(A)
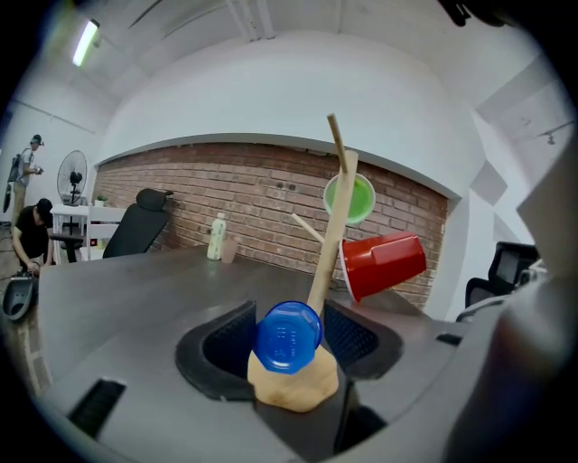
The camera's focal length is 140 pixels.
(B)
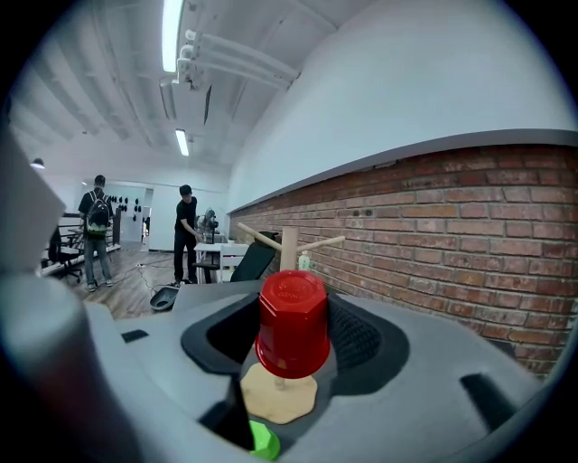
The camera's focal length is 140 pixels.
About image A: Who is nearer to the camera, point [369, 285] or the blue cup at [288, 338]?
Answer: the blue cup at [288, 338]
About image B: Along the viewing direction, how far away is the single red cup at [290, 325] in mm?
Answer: about 78mm
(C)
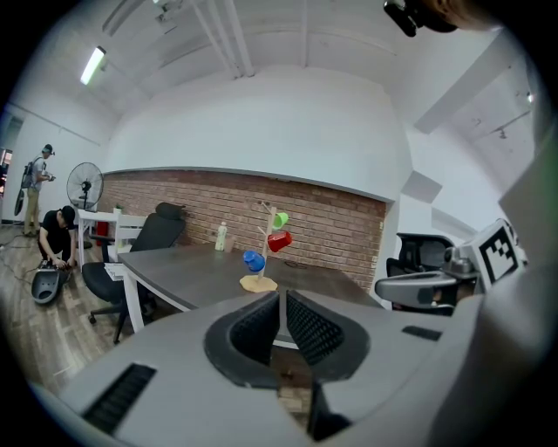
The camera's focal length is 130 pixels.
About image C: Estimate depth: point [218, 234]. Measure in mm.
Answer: about 958mm
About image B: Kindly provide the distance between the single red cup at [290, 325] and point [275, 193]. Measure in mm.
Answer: about 1320mm
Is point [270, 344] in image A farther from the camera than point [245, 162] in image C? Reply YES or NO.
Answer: NO
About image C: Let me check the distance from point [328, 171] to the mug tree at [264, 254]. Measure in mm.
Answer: about 817mm
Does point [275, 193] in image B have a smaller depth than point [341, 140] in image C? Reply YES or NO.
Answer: NO
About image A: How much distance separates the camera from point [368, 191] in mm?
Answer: about 168mm
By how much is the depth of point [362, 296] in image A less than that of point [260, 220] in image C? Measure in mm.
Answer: 1003mm
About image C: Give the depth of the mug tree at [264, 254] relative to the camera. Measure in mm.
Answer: about 535mm
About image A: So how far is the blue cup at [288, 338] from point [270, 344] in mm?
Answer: about 15mm
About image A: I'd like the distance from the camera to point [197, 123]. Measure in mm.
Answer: about 666mm
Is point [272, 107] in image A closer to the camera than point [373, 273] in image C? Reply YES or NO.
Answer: YES
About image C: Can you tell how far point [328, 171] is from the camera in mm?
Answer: about 963mm
